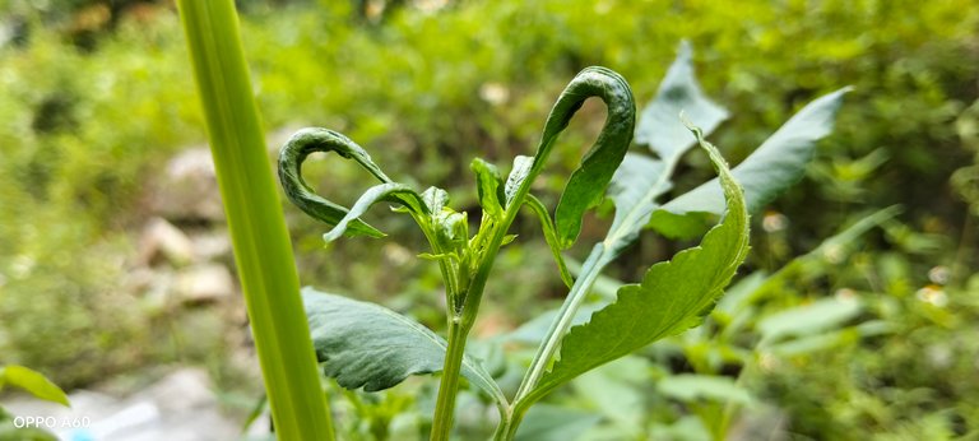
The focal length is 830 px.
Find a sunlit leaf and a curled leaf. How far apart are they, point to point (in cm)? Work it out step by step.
Sunlit leaf: at (659, 296), depth ≈ 18.8 cm
Curled leaf: at (306, 193), depth ≈ 18.8 cm
Gap across the image ≈ 8.3 cm
Depth gap = 18.8 - 18.8 = 0.0 cm
Total distance = √(gap across the image² + depth gap²) = √(8.3² + 0.0²) = 8.3 cm
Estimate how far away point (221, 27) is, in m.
0.18
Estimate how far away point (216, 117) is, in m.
0.18
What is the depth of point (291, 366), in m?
0.18
